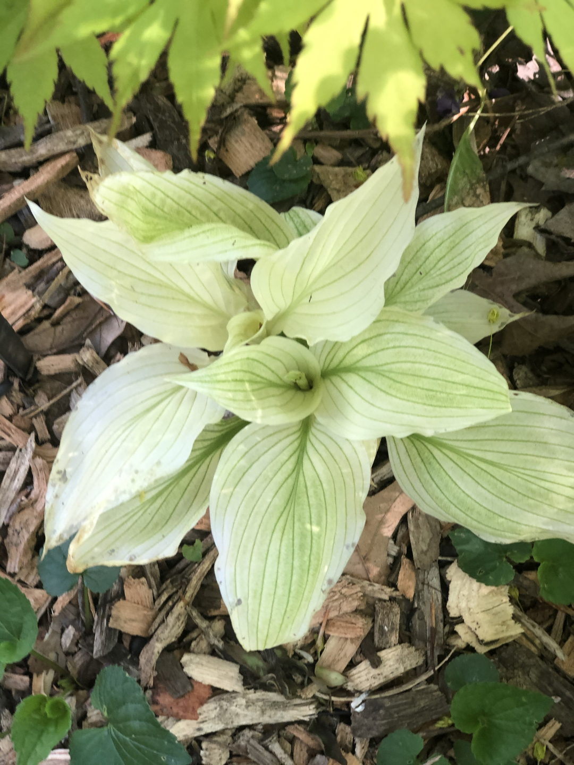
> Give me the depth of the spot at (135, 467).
roughly 26.8 centimeters
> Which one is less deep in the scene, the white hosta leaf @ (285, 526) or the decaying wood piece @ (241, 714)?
the white hosta leaf
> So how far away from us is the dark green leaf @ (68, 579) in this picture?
roughly 35.9 centimeters
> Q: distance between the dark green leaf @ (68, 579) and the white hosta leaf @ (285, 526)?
roughly 15.0 centimeters
